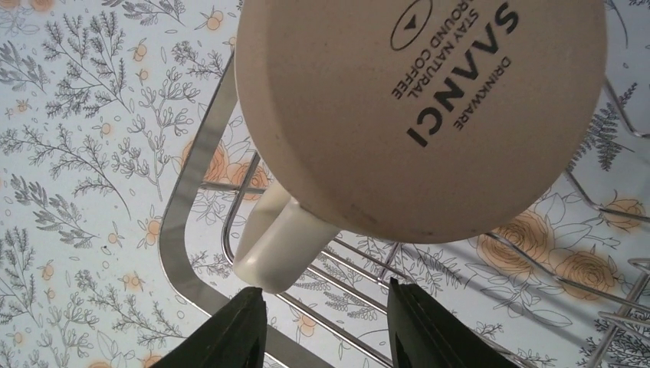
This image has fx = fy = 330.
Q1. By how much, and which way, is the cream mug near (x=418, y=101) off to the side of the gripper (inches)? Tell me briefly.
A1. Best guess: 0.7 in to the right.

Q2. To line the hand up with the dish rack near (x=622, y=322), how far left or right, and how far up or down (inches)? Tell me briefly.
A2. You'd go 6.3 in to the right and 2.9 in down.

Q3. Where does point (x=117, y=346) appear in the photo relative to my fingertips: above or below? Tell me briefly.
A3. Point (x=117, y=346) appears below the fingertips in the photo.

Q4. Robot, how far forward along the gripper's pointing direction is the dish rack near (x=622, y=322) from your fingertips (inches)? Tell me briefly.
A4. About 2.5 in.

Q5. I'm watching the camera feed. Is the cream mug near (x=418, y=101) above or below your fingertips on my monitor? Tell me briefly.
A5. In the picture, the cream mug near (x=418, y=101) is above the fingertips.

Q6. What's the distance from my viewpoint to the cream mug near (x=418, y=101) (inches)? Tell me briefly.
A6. 2.8 in or so.

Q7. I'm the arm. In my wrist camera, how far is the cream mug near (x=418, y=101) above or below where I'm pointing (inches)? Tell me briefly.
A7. Move 2.3 in up.

